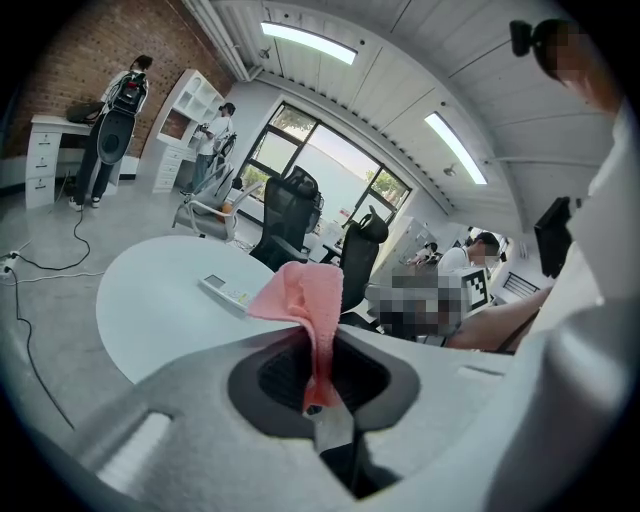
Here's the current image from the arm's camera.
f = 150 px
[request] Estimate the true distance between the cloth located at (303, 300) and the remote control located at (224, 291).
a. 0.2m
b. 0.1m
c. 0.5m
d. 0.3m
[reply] d. 0.3m
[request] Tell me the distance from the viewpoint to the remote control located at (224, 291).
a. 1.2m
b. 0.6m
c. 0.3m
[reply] c. 0.3m
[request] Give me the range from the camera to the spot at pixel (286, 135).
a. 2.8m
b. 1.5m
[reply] a. 2.8m
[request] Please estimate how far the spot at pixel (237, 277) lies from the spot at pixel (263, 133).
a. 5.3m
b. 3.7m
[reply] b. 3.7m
